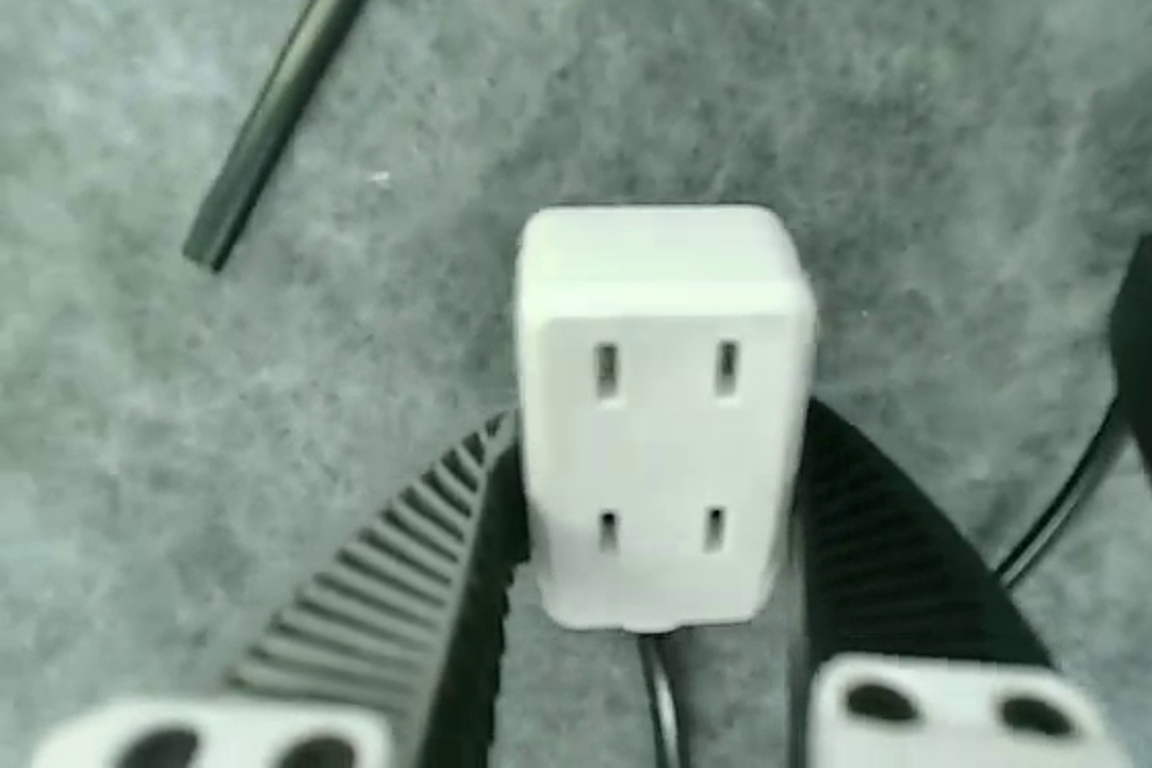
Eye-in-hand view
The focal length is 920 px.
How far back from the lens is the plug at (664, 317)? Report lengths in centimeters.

9 centimeters

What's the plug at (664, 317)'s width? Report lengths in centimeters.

3 centimeters

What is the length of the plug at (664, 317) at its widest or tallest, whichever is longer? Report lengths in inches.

2 inches

